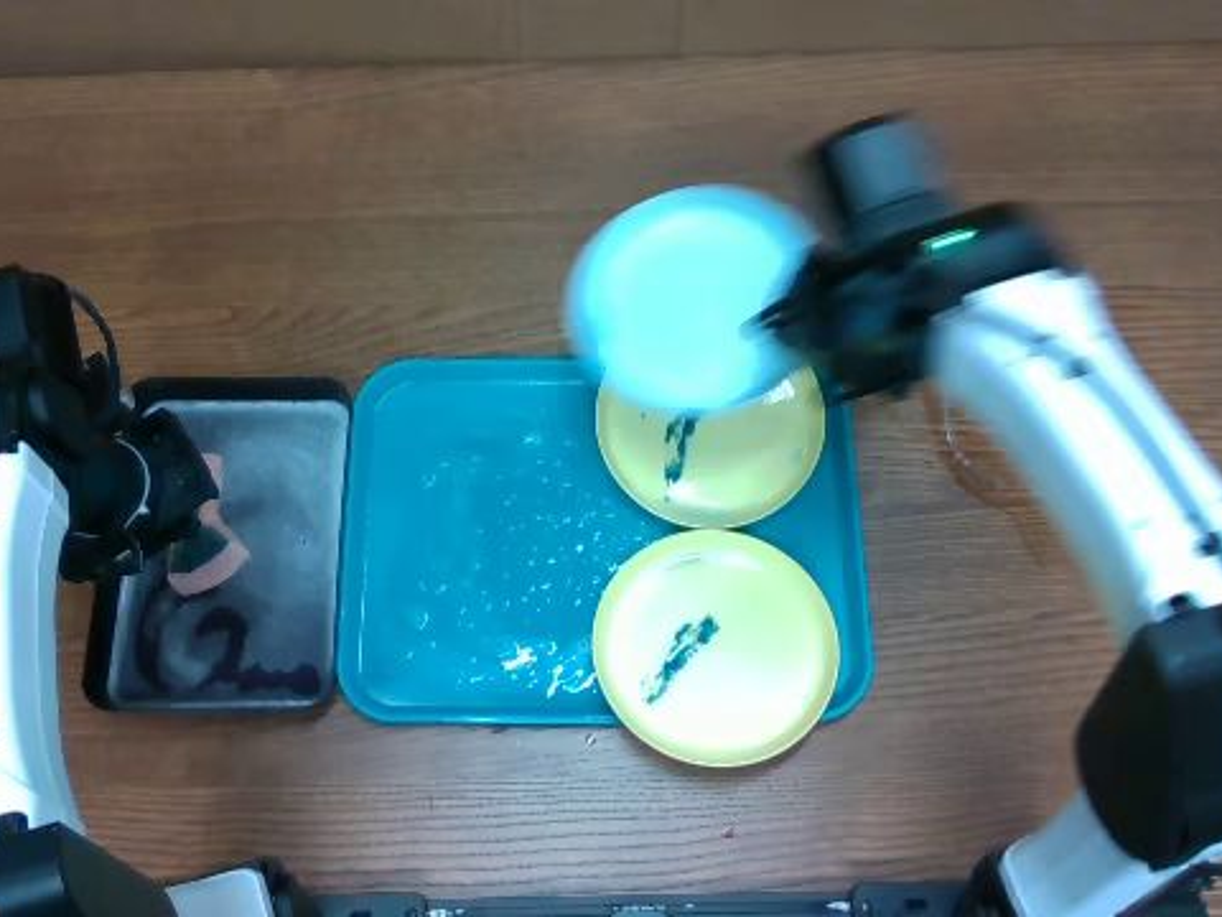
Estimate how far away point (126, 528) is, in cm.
66.6
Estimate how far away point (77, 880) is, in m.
0.40
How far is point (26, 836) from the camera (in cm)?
40.1
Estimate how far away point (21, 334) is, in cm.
58.6
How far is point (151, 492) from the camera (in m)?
0.67
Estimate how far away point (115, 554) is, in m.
0.68
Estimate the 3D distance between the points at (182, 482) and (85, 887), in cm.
31.6
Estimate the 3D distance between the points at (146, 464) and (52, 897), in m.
0.32
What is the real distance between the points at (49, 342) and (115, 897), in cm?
30.4
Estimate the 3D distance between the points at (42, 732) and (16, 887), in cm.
7.5
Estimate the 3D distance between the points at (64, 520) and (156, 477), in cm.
15.5
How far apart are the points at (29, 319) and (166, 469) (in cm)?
12.8
